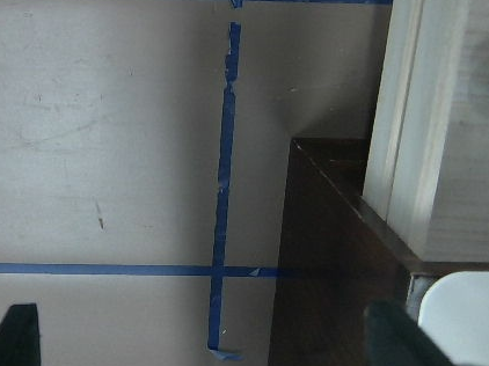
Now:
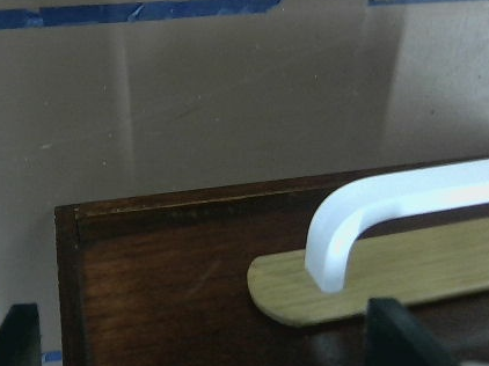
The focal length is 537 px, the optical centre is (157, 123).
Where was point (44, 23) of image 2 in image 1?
[310, 0]
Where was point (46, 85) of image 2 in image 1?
[303, 43]
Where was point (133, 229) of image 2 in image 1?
[357, 150]
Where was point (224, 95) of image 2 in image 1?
hidden
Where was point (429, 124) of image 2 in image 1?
out of view
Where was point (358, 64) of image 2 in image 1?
out of view
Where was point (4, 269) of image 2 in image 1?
[245, 184]
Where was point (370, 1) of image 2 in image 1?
out of view
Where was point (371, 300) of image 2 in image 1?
on the gripper
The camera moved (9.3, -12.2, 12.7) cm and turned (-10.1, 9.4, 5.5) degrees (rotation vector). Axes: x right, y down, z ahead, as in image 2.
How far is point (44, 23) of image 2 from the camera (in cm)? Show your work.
Match in image 1: (310, 0)
Lens distortion: small
Corrected for the turn = (310, 0) rotated by (10.1, -9.4, -5.5) degrees = (207, -110)
Disparity in x = 207 - 44 = 163 px
Pixels from centre = 207 - 157 = 50 px
Depth = (focal length · move right - pixels from centre · move ahead) / disparity = (537 · 9.3 - 50 · 12.7) / 163 = (4994.1 - 635) / 163 = 4359.1 / 163 = 26.7 cm
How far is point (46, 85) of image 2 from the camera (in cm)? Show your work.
Match in image 1: (303, 43)
Lens distortion: small
Corrected for the turn = (303, 43) rotated by (10.1, -9.4, -5.5) degrees = (203, -63)
Disparity in x = 203 - 46 = 157 px
Pixels from centre = 203 - 157 = 46 px
Depth = (focal length · move right - pixels from centre · move ahead) / disparity = (537 · 9.3 - 46 · 12.7) / 157 = (4994.1 - 584.2) / 157 = 4409.9 / 157 = 28.1 cm
